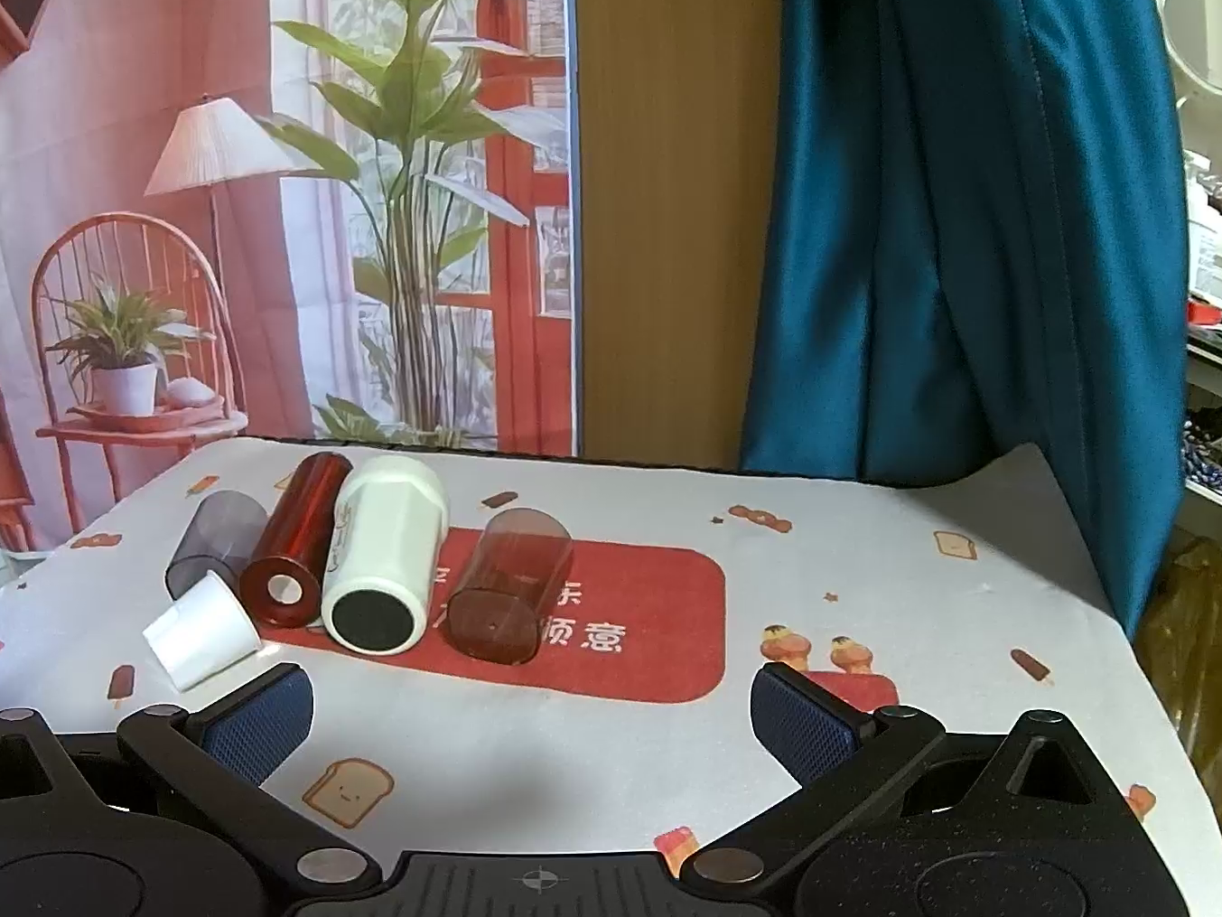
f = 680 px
Prompt: Compared with the white paper cup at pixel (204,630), is the white tumbler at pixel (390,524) further right or left in the photo?
Response: Right.

Prompt: I'm curious, is the white tumbler narrower than 4 inches? Yes or no?
Response: Yes.

